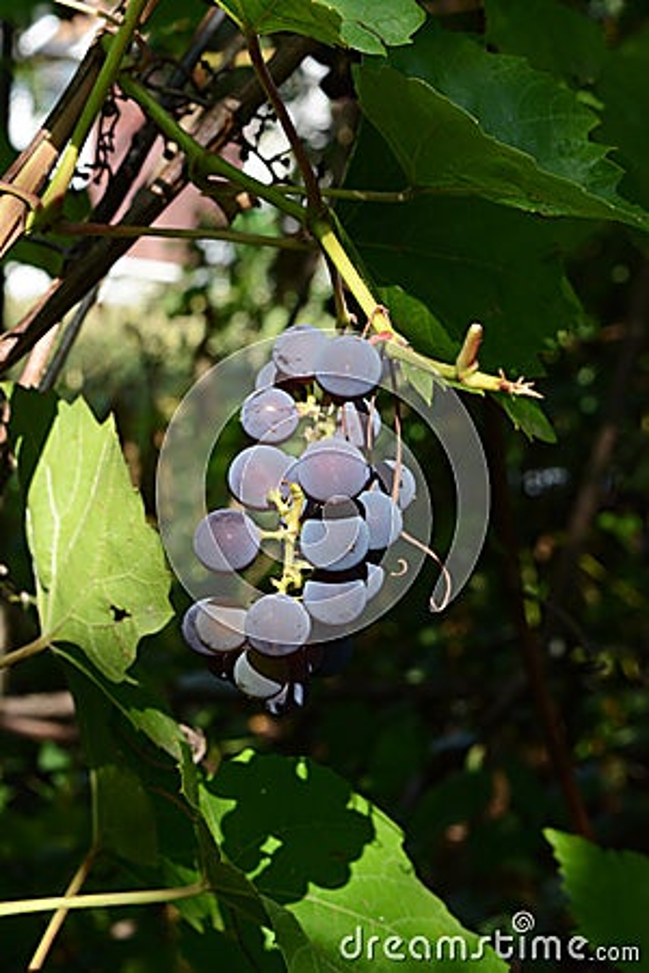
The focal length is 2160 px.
Input: In the real world, how wide is the purple grape seen at column 332, row 470?
Output: 17 millimeters
Input: In the real world, how long is the grape bunch?
Output: 90 millimeters
Input: Is the grape leaf seen at column 94, row 545 or is the grape bunch the farther one from the camera?
Output: the grape leaf
